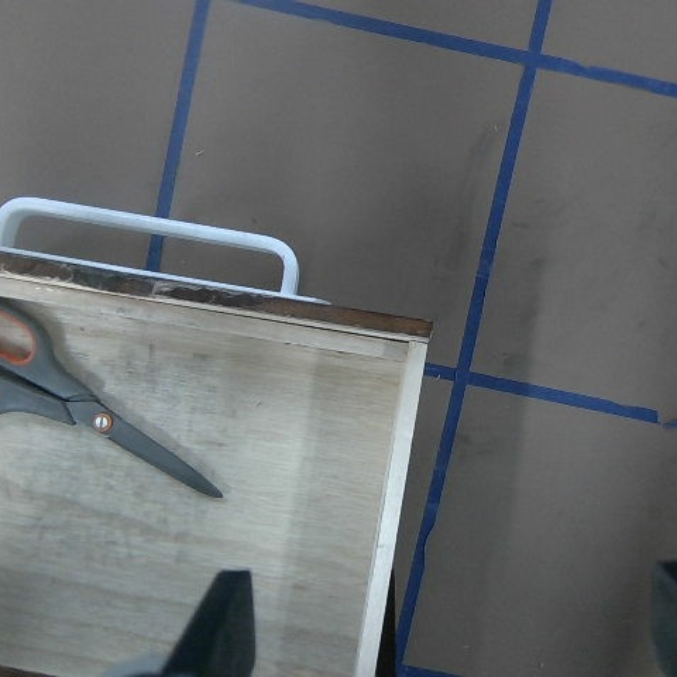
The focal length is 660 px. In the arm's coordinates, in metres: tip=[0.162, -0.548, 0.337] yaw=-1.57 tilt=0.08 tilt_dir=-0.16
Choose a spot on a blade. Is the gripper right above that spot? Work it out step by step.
Blade: at (122, 433)
Going straight down, the gripper lands at: (414, 407)
Gap right in the picture ≈ -0.170 m
Gap up in the picture ≈ 0.003 m
Picture right, in the arm's axes = (cos(yaw), sin(yaw)) = (cos(-1.57), sin(-1.57)) = (0.001, -1.000)
Picture up, in the arm's axes = (-sin(yaw), cos(yaw)) = (1.000, 0.001)
Move = gap right * picture right + gap up * picture up = -0.170 * (0.001, -1.000) + 0.003 * (1.000, 0.001) = (0.003, 0.170) m
Target = tip + move = (0.162, -0.548) + (0.003, 0.170) = (0.165, -0.378) m
Length of the move = sqrt(0.003^2 + 0.170^2) = 0.170 m
Lined up (within 0.02 m)? 0.170 >= 0.02, so no
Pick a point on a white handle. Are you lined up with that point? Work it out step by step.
White handle: at (16, 210)
Going straight down, the gripper lands at: (414, 407)
Gap right in the picture ≈ -0.213 m
Gap up in the picture ≈ 0.128 m
Picture right, in the arm's axes = (cos(yaw), sin(yaw)) = (cos(-1.57), sin(-1.57)) = (0.001, -1.000)
Picture up, in the arm's axes = (-sin(yaw), cos(yaw)) = (1.000, 0.001)
Move = gap right * picture right + gap up * picture up = -0.213 * (0.001, -1.000) + 0.128 * (1.000, 0.001) = (0.128, 0.213) m
Target = tip + move = (0.162, -0.548) + (0.128, 0.213) = (0.290, -0.335) m
Length of the move = sqrt(0.128^2 + 0.213^2) = 0.249 m
Lined up (within 0.02 m)? 0.249 >= 0.02, so no
